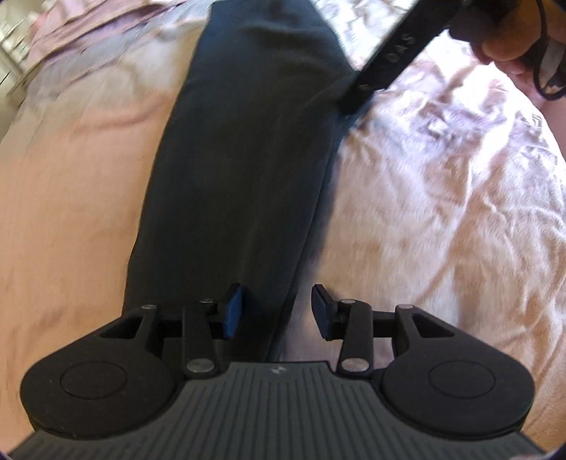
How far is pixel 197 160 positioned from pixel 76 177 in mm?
242

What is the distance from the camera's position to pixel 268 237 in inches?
6.78

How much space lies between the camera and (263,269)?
0.16 m

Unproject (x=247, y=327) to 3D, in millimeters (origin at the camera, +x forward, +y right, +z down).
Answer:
(156, -23, 60)

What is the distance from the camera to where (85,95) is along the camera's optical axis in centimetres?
39.6

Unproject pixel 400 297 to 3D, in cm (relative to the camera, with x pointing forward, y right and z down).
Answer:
(15.5, 7.5, 4.3)

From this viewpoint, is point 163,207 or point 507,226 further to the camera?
point 163,207

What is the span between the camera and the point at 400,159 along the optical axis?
0.19m

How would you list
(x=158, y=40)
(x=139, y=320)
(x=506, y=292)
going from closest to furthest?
(x=139, y=320) → (x=506, y=292) → (x=158, y=40)

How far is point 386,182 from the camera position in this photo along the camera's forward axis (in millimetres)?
183

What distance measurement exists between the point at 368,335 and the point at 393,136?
0.17m

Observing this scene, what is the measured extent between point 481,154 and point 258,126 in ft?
0.65

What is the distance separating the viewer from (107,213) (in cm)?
24.7

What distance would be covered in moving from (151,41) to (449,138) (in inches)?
23.05

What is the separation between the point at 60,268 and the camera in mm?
237

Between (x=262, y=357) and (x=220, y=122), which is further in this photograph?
(x=220, y=122)

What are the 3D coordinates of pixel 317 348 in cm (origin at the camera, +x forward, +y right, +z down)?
(15.5, 2.1, 7.5)

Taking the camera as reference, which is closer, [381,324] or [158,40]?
[381,324]

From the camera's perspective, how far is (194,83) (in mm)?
251

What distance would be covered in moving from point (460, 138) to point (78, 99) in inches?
27.15

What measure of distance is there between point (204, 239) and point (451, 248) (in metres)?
0.18

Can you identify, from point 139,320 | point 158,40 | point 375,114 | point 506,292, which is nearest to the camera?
point 139,320

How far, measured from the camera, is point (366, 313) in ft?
0.31
